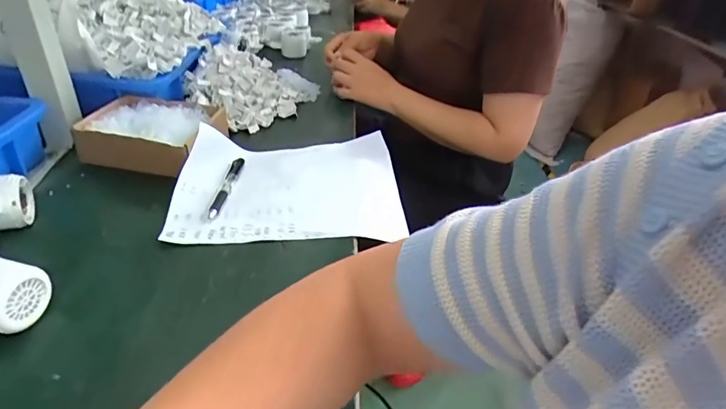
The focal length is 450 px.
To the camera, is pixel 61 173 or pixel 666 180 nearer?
pixel 666 180

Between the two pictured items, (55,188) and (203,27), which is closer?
(55,188)

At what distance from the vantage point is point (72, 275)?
0.481m

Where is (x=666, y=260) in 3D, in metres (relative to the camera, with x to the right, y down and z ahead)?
(0.113, 0.021, 0.168)

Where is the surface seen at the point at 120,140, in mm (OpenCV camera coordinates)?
(-321, -84, 596)

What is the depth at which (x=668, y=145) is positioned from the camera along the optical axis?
19.6 centimetres

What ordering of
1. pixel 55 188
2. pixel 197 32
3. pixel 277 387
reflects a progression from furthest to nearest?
pixel 197 32
pixel 55 188
pixel 277 387

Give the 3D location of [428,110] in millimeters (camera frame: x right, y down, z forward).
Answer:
(120, -173, 828)

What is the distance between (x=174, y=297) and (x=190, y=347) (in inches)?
2.76

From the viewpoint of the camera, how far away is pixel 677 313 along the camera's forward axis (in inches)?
6.72

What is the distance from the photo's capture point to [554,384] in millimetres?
205

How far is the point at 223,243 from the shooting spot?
1.685 ft

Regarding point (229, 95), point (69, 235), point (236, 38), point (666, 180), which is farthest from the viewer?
point (236, 38)

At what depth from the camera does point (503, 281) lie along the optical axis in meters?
0.221

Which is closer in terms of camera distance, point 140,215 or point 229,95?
point 140,215

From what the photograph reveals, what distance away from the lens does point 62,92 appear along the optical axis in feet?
2.112

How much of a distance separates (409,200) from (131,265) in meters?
0.660

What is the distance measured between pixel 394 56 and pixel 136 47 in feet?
1.551

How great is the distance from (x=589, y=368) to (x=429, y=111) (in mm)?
681

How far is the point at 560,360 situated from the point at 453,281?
62mm

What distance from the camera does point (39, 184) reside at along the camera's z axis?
59.7cm

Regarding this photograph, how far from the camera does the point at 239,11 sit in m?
1.289

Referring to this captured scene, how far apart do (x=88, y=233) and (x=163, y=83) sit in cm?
28.2
